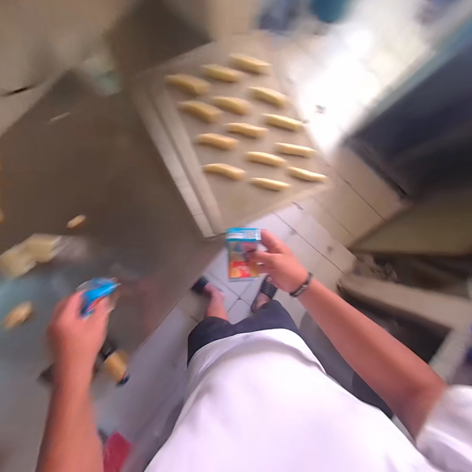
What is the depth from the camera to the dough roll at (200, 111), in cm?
50.6
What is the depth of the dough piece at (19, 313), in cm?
47.9
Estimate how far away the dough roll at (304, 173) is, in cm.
51.1
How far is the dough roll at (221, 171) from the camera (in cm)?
51.2
